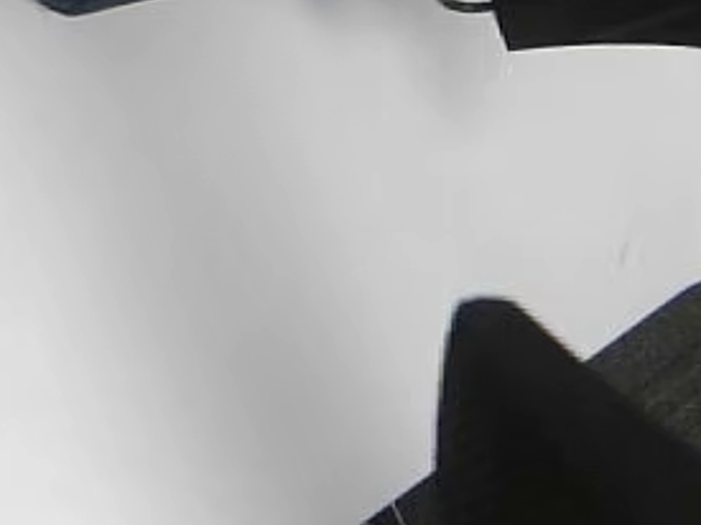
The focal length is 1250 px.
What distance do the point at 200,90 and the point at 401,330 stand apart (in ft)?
0.326

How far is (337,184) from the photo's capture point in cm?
39.8

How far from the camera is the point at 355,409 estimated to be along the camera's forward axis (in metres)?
0.398

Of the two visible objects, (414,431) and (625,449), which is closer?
(625,449)

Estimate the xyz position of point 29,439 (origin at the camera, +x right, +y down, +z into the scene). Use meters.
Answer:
(-0.090, 0.050, 0.353)

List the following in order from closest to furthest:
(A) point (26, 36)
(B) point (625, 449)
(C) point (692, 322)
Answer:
(B) point (625, 449)
(A) point (26, 36)
(C) point (692, 322)

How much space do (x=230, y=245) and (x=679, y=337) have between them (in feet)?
3.612

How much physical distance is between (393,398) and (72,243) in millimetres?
113

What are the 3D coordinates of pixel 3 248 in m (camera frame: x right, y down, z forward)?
(-0.098, -0.003, 0.351)

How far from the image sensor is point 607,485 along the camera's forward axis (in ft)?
0.294

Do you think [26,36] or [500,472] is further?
[26,36]

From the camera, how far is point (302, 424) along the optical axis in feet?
1.278

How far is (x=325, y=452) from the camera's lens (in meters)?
0.393

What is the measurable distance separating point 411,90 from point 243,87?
0.059 m

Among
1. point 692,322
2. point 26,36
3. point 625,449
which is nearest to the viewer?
point 625,449

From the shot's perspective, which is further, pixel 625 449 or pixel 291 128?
pixel 291 128

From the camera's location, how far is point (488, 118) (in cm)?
42.3

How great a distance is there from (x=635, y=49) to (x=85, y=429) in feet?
0.759

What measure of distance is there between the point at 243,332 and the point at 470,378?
0.890 ft

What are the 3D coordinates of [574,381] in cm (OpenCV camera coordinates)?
(1.8, 0.9, 10.5)

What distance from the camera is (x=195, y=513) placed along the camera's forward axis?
374mm

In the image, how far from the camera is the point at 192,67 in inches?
14.86

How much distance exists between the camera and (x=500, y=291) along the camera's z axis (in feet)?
1.384
